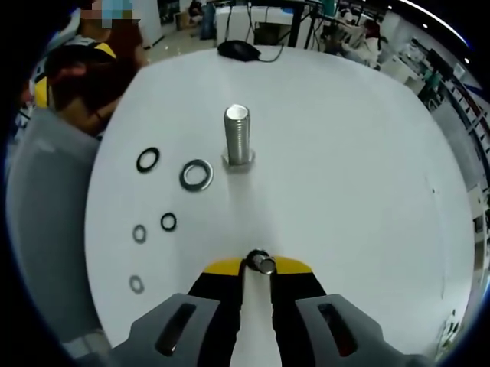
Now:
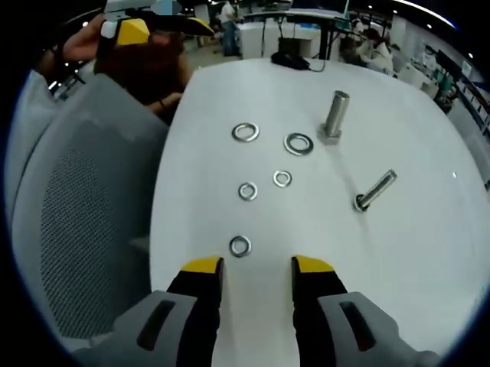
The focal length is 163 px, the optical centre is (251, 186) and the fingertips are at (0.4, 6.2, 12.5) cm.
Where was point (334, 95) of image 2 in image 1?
[225, 121]
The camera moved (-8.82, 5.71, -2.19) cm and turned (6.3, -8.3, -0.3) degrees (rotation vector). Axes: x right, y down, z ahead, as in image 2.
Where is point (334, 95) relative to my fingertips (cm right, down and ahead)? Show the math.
Match in image 1: (225, 121)
Lens distortion: too large to triangulate
Estimated depth ~ 13.6 cm
Right of the camera ~ 8.8 cm
Down from the camera ~ -9.6 cm
Offset = (right, down, depth) - fingertips = (8.8, -9.6, 13.6) - (0.4, 6.2, 12.5) = (8.4, -15.8, 1.1) cm
Is that point where the fingertips would close? no
